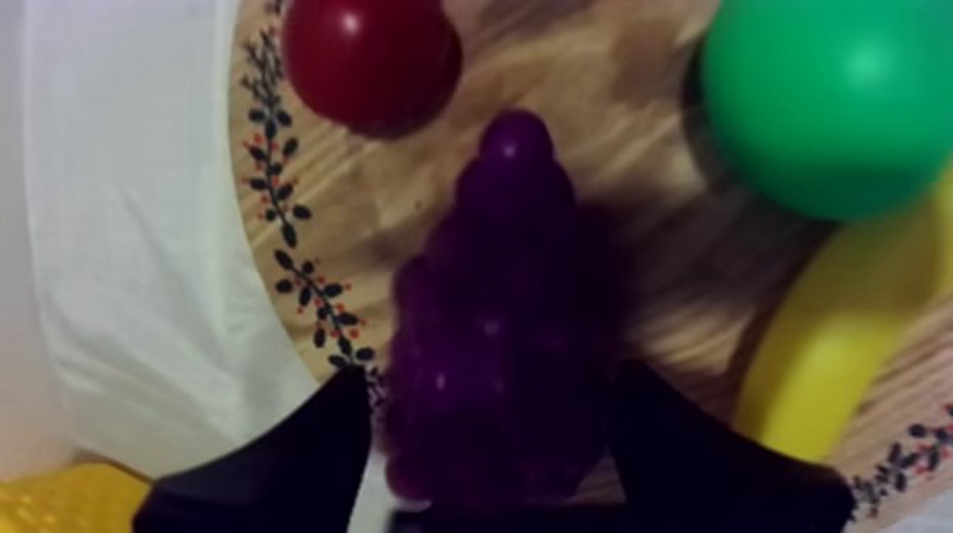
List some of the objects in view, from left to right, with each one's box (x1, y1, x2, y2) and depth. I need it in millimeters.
round wooden board: [230, 0, 953, 530]; 193 mm
red ball: [282, 0, 454, 126]; 137 mm
green ball: [702, 0, 953, 220]; 88 mm
yellow toy banana: [735, 167, 953, 462]; 113 mm

